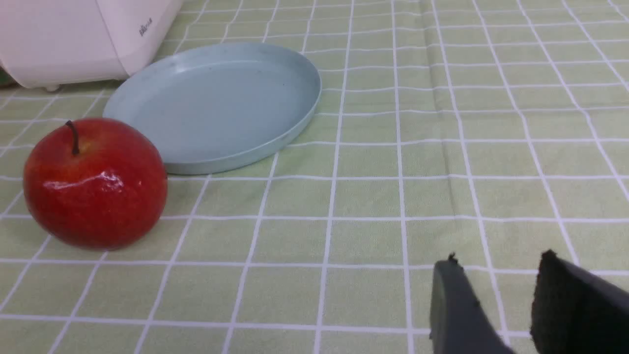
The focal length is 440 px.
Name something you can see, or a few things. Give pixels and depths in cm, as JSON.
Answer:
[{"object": "plate", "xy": [221, 105], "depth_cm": 40.6}]

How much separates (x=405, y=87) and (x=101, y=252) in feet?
0.91

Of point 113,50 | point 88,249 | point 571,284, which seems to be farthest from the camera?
point 113,50

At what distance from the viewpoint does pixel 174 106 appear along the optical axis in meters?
0.41

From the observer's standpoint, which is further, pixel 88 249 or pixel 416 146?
pixel 416 146

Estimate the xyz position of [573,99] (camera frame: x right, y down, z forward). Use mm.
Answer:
(203, -70, 365)

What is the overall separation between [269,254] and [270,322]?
47 mm

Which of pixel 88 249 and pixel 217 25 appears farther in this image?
pixel 217 25

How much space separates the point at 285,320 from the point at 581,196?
204mm

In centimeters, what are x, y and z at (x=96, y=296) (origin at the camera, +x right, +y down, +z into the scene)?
(-13.7, 6.7, 27.0)

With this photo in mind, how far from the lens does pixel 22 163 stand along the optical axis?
37.5cm

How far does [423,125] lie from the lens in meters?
0.36

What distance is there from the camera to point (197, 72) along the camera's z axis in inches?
17.79

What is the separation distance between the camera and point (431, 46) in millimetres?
453

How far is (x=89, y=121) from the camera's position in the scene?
0.908 feet

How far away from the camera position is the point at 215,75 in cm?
44.6

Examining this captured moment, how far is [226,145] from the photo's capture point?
363 mm
